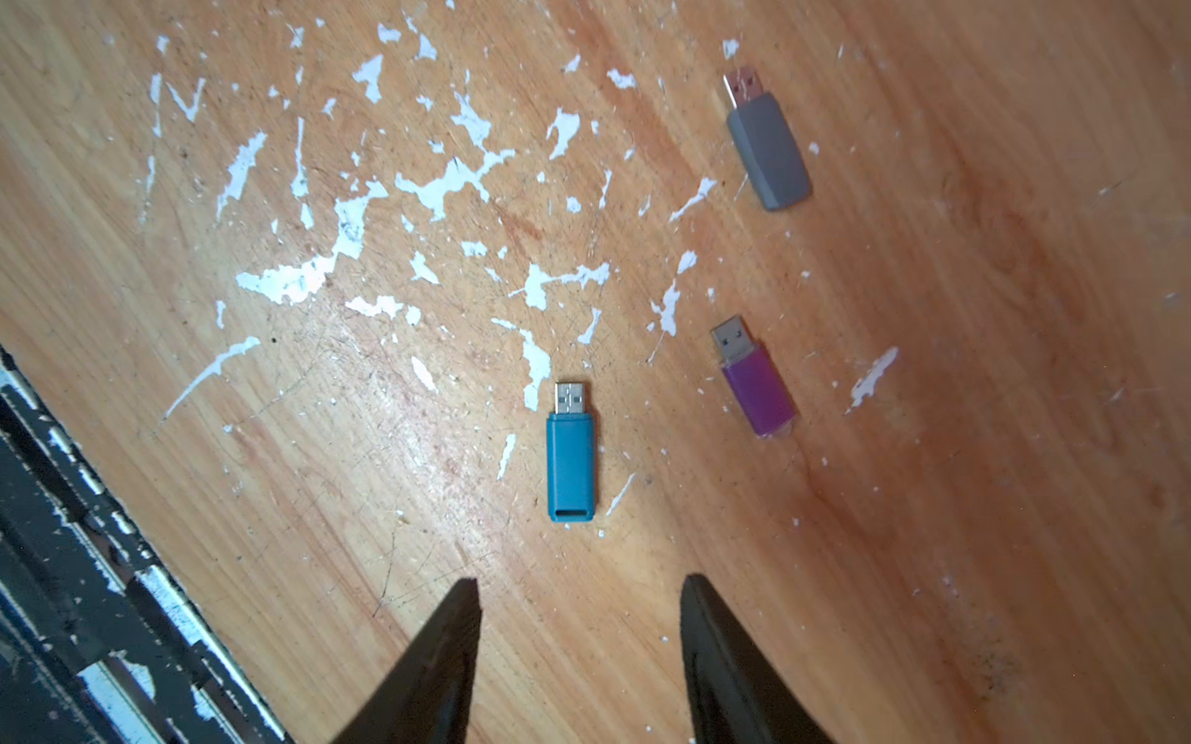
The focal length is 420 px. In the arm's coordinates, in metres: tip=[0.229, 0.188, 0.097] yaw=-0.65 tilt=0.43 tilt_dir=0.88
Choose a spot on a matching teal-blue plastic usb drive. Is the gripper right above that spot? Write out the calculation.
Matching teal-blue plastic usb drive: at (570, 464)
Where the gripper would land: (583, 487)
Offset right in the image ≈ -0.005 m
Offset up in the image ≈ 0.009 m
Image right, in the arm's axes = (cos(yaw), sin(yaw)) = (cos(-0.65), sin(-0.65)) = (0.796, -0.605)
Image up, in the arm's axes = (-sin(yaw), cos(yaw)) = (0.605, 0.796)
Move = offset right × image right + offset up × image up = -0.005 × (0.796, -0.605) + 0.009 × (0.605, 0.796) = (0.001, 0.010) m
Goal = tip + move = (0.229, 0.188) + (0.001, 0.010) = (0.230, 0.198) m
Length of the move = √(0.001² + 0.010²) = 0.010 m
Lined up (within 0.02 m)? 0.010 < 0.02, so yes
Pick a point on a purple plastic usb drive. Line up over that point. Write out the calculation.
Purple plastic usb drive: at (758, 385)
Where the gripper would land: (583, 487)
Offset right in the image ≈ 0.072 m
Offset up in the image ≈ 0.039 m
Image right, in the arm's axes = (cos(yaw), sin(yaw)) = (cos(-0.65), sin(-0.65)) = (0.796, -0.605)
Image up, in the arm's axes = (-sin(yaw), cos(yaw)) = (0.605, 0.796)
Move = offset right × image right + offset up × image up = 0.072 × (0.796, -0.605) + 0.039 × (0.605, 0.796) = (0.081, -0.013) m
Goal = tip + move = (0.229, 0.188) + (0.081, -0.013) = (0.310, 0.175) m
Length of the move = √(0.081² + (-0.013)²) = 0.082 m
Lined up before moving (within 0.02 m)? 0.082 ≥ 0.02, so no
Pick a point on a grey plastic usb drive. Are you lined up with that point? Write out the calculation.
Grey plastic usb drive: at (766, 152)
Where the gripper would land: (583, 487)
Offset right in the image ≈ 0.073 m
Offset up in the image ≈ 0.128 m
Image right, in the arm's axes = (cos(yaw), sin(yaw)) = (cos(-0.65), sin(-0.65)) = (0.796, -0.605)
Image up, in the arm's axes = (-sin(yaw), cos(yaw)) = (0.605, 0.796)
Move = offset right × image right + offset up × image up = 0.073 × (0.796, -0.605) + 0.128 × (0.605, 0.796) = (0.136, 0.058) m
Goal = tip + move = (0.229, 0.188) + (0.136, 0.058) = (0.365, 0.246) m
Length of the move = √(0.136² + 0.058²) = 0.148 m
Lined up (within 0.02 m)? 0.148 ≥ 0.02, so no
